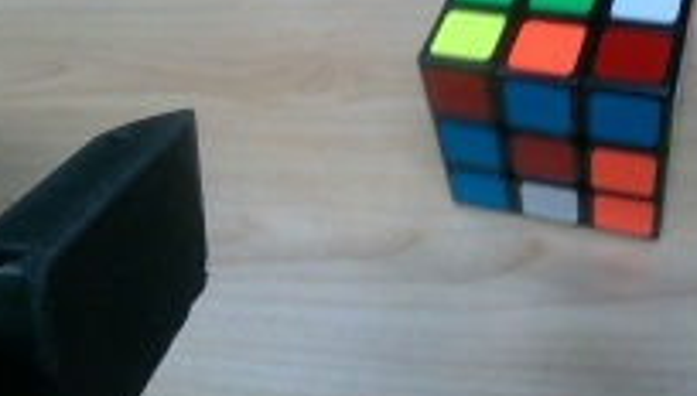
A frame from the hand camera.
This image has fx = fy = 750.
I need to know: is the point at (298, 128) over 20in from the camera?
No.
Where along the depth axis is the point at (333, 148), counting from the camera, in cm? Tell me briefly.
The range from the camera to the point at (333, 148) is 23.0cm.
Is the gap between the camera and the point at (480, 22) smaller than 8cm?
No.
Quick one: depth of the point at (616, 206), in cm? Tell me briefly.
The depth of the point at (616, 206) is 17.5cm.
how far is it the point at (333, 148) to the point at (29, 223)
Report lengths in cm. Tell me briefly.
A string stretched from the point at (333, 148) to the point at (29, 223) would measure 16.1cm.
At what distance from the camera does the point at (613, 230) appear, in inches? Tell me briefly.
The distance from the camera to the point at (613, 230) is 7.4in.
